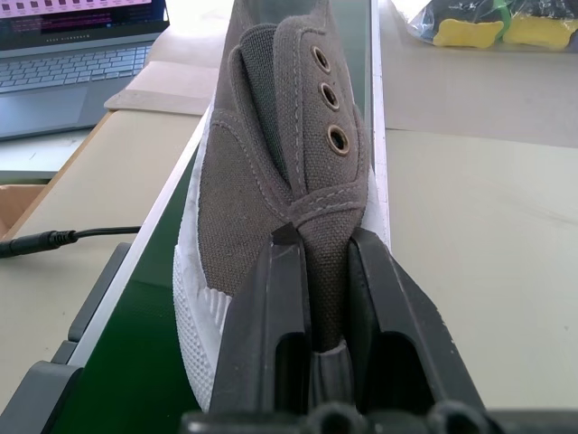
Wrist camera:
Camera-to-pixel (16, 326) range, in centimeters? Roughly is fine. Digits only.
18
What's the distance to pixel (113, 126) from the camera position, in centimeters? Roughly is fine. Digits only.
30
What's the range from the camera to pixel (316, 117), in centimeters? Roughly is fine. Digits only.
9
